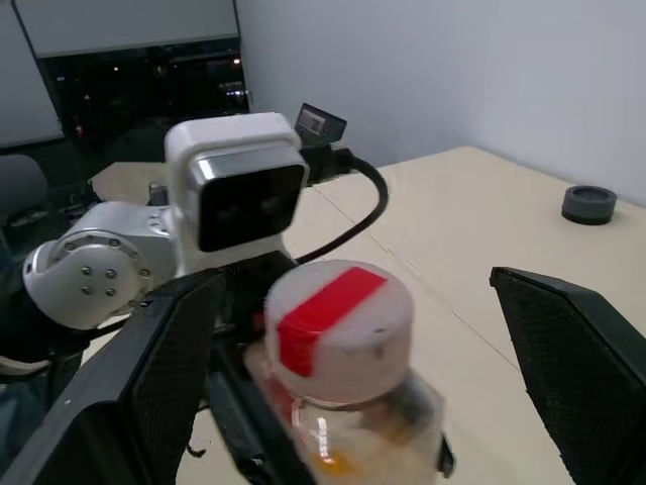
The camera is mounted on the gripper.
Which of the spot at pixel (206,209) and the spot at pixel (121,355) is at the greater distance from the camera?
The spot at pixel (206,209)
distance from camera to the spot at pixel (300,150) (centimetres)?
15.5 cm
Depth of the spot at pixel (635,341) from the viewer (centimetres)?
6.5 cm
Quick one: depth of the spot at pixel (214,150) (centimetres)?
13.1 cm
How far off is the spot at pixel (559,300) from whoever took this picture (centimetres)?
7.6 cm
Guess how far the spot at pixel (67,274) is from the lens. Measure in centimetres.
20.8 cm
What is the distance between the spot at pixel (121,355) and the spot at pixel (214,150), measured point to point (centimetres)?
8.3 cm
